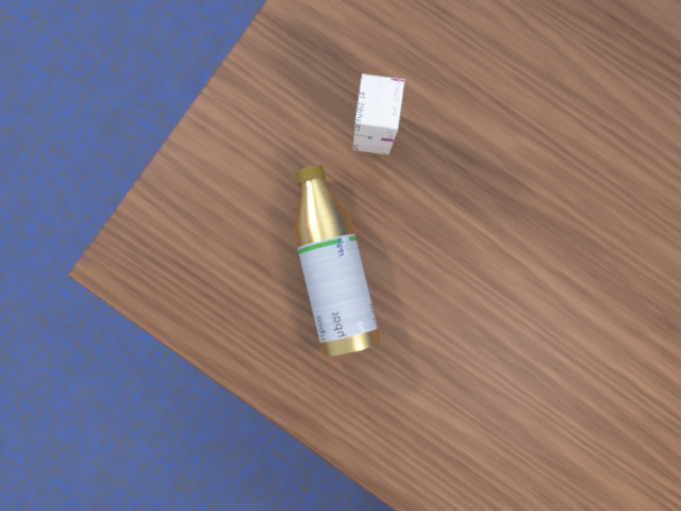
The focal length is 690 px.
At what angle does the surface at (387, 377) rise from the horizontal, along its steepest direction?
Roughly 0°

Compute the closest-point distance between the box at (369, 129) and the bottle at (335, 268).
Roughly 38 mm

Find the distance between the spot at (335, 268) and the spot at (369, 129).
Roughly 140 mm

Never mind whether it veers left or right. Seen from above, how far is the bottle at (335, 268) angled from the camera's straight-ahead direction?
Roughly 14°

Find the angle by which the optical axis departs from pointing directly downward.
Roughly 3°

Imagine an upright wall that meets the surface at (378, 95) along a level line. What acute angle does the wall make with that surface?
Roughly 90°

